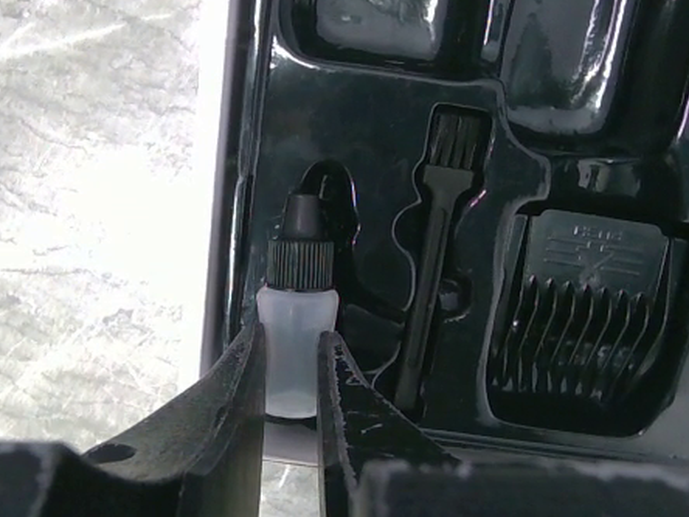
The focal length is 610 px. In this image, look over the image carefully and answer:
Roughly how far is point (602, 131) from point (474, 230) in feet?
0.165

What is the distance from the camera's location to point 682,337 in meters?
0.163

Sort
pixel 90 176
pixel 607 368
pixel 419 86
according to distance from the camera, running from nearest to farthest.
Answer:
pixel 419 86, pixel 607 368, pixel 90 176

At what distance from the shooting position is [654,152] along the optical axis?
0.154m

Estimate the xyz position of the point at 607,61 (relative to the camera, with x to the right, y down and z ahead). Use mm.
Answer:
(72, -54, 171)

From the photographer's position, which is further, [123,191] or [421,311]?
[123,191]

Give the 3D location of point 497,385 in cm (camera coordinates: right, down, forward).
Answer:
(4.2, 3.5, 16.7)

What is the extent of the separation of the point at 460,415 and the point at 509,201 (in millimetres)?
60

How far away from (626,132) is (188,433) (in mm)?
139

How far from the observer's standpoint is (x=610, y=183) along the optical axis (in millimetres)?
159

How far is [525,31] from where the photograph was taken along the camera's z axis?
0.557 ft

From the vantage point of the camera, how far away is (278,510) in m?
0.238

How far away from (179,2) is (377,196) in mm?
97

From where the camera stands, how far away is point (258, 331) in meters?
0.140

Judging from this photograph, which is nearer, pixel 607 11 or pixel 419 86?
pixel 419 86

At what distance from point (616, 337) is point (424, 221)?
0.062 m

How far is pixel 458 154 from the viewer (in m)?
0.150

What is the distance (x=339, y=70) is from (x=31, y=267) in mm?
139

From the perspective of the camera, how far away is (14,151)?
0.203 meters

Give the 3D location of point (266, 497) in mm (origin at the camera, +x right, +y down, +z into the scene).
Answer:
(-31, 94, 236)

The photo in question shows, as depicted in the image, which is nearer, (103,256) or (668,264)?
(668,264)

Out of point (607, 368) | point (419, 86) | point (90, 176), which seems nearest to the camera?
point (419, 86)

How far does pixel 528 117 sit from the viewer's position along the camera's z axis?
6.78 inches
